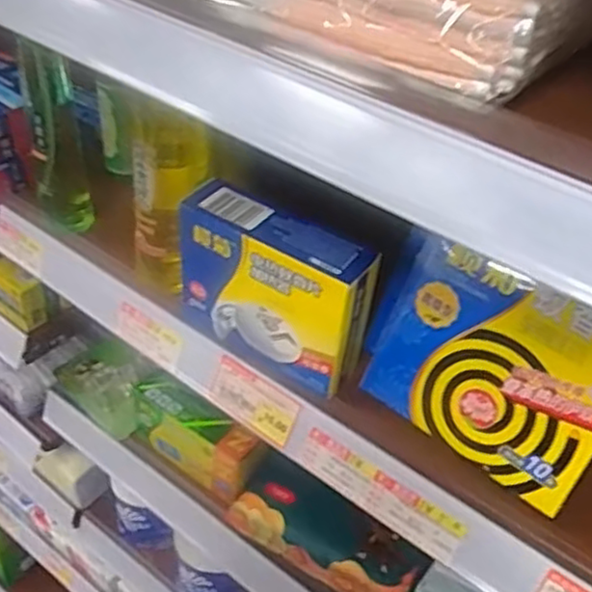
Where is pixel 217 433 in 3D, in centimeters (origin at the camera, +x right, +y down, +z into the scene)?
(-7.4, 13.0, 66.4)

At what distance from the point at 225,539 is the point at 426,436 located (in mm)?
333

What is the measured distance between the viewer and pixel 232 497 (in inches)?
26.86

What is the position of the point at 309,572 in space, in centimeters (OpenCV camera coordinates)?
(1.2, 24.4, 62.7)

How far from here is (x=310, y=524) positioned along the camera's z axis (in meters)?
0.648

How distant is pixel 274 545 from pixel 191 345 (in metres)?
0.234

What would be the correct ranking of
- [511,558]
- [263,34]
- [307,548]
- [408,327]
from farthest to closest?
1. [307,548]
2. [408,327]
3. [511,558]
4. [263,34]

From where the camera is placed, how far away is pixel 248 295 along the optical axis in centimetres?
46.2

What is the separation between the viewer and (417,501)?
0.437 meters

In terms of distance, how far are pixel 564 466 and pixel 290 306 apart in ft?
0.605

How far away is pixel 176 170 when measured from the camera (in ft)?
1.606

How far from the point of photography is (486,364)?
0.421 metres

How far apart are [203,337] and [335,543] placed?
9.96 inches

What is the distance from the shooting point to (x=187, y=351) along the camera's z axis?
1.703ft

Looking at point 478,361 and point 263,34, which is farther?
point 478,361

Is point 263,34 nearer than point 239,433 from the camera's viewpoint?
Yes

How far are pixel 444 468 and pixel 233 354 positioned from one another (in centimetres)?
16.3

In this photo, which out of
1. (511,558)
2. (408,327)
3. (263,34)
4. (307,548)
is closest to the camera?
(263,34)

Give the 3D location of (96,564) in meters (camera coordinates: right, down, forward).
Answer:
(-0.327, 0.441, 1.154)

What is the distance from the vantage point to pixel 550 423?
0.405m

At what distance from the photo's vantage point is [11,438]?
88.3cm

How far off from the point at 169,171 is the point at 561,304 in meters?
0.271

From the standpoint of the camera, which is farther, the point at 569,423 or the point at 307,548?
the point at 307,548
